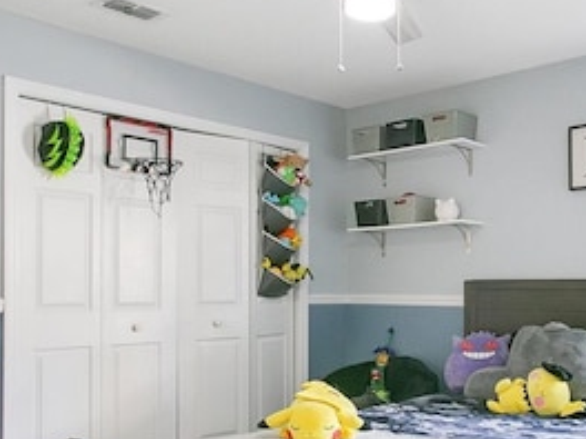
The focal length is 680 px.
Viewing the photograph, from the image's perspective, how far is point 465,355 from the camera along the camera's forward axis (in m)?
3.86

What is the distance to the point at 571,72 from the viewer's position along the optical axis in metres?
3.96

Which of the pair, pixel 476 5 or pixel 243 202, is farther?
pixel 243 202

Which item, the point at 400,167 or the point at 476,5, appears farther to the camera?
the point at 400,167

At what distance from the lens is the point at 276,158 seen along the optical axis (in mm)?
4864

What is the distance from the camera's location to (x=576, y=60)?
3.95m

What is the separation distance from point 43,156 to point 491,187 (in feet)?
8.58

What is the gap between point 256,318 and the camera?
187 inches

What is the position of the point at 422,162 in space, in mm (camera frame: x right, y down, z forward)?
(938, -393, 4793)

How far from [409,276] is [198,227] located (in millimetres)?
1494

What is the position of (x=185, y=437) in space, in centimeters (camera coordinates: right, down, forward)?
(-67, 140, 435)

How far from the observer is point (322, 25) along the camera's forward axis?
3.70 metres

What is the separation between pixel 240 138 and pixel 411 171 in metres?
1.21

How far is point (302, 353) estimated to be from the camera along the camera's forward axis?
4914 millimetres

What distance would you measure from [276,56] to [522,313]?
2.15m

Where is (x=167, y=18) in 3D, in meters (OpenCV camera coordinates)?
(-0.60, -1.00, 3.76)

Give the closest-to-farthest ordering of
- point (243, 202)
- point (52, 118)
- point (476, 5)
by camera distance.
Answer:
point (476, 5), point (52, 118), point (243, 202)

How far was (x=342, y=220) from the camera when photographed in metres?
5.25

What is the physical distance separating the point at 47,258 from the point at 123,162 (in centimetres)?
70

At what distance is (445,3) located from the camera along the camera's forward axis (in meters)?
3.31

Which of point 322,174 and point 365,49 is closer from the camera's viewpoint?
point 365,49

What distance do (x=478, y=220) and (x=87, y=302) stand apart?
7.96 ft

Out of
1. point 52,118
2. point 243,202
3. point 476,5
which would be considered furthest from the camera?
point 243,202
